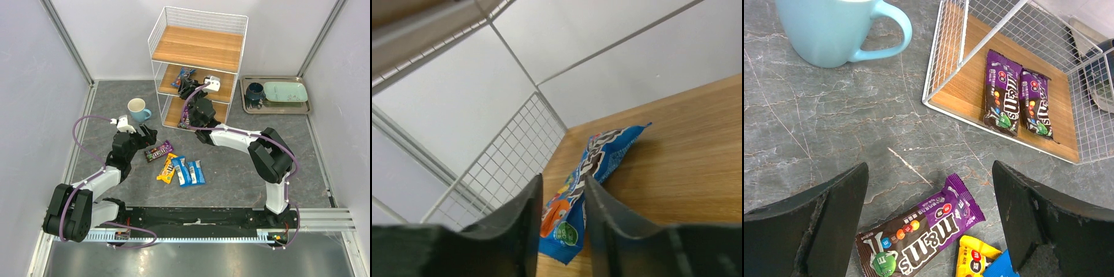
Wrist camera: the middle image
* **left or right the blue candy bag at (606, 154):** right
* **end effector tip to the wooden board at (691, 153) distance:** 3.5 in
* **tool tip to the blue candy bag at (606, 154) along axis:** 1.4 in
